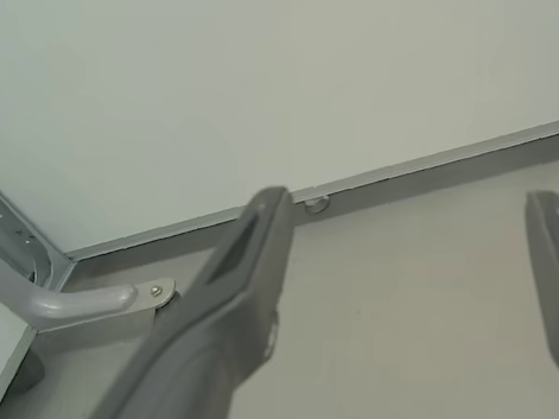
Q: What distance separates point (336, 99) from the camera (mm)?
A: 699
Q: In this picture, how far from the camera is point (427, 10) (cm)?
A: 60
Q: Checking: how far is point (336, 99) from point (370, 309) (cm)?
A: 26
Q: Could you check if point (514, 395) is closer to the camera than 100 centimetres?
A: Yes
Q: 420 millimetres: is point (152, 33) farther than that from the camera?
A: Yes
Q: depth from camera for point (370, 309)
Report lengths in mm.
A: 714
